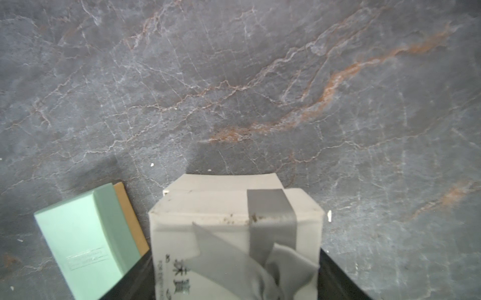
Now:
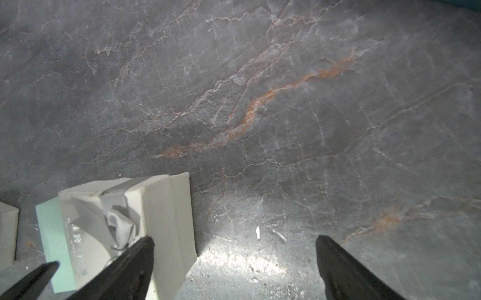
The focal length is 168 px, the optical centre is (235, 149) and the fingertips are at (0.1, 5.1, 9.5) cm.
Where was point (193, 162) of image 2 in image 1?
[255, 146]
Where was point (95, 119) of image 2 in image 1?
[105, 92]
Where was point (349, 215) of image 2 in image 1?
[421, 192]
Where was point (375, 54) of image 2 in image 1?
[468, 31]
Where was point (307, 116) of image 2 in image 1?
[392, 95]
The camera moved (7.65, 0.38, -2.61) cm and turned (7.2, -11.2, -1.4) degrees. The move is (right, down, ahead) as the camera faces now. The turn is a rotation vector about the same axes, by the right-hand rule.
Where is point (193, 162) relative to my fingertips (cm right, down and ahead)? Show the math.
Same point in image 1: (255, 146)
Lens distortion: small
Corrected for the turn = (255, 146) rotated by (-7.2, 11.2, 1.4) degrees = (290, 169)
Disparity in x = 290 - 193 = 97 px
Pixels from centre = 290 - 235 = 55 px
Depth = (focal length * move right - pixels from centre * move ahead) / disparity = (168 * 7.65 - 55 * (-2.61)) / 97 = (1285.2 - (-143.55)) / 97 = 1428.75 / 97 = 14.7 cm
Right of the camera = (x - centre x) * depth / focal length = (193 - 235) * 14.7 / 168 = -3.7 cm
Down from the camera = (y - centre y) * depth / focal length = (162 - 149) * 14.7 / 168 = 1.1 cm
From the fingertips = (right, down, depth) - fingertips = (-3.7, 1.1, 14.7) - (0.1, 5.1, 9.5) = (-3.8, -4.0, 5.2) cm
Between the fingers? no
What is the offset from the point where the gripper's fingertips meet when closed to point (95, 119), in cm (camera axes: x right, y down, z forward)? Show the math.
Same point in image 1: (105, 92)
Lens distortion: small
Corrected for the turn = (105, 92) rotated by (-7.2, 11.2, 1.4) degrees = (155, 117)
Disparity in x = 155 - 95 = 60 px
Pixels from centre = 155 - 235 = -80 px
Depth = (focal length * move right - pixels from centre * move ahead) / disparity = (168 * 7.65 - (-80) * (-2.61)) / 60 = (1285.2 - 208.8) / 60 = 1076.4 / 60 = 17.9 cm
Right of the camera ≈ -15.0 cm
Down from the camera ≈ -3.0 cm
From the fingertips = (right, down, depth) - fingertips = (-15.0, -3.0, 17.9) - (0.1, 5.1, 9.5) = (-15.1, -8.1, 8.4) cm
Between the fingers? no
